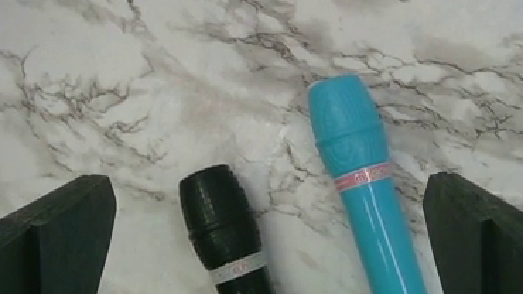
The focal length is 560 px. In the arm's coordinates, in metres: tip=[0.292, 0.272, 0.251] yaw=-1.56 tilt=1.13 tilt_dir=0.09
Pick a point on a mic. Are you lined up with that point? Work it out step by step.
Mic: pixel (219, 218)
Going straight down, the gripper lands at: (338, 230)
Offset right in the image ≈ -0.070 m
Offset up in the image ≈ 0.007 m
Image right, in the arm's axes = (cos(yaw), sin(yaw)) = (cos(-1.56), sin(-1.56)) = (0.011, -1.000)
Image up, in the arm's axes = (-sin(yaw), cos(yaw)) = (1.000, 0.011)
Move = offset right * image right + offset up * image up = -0.070 * (0.011, -1.000) + 0.007 * (1.000, 0.011) = (0.006, 0.070) m
Goal = tip + move = (0.292, 0.272) + (0.006, 0.070) = (0.298, 0.342) m
Length of the move = sqrt(0.006^2 + 0.070^2) = 0.070 m
Lined up (within 0.02 m)? 0.070 >= 0.02, so no
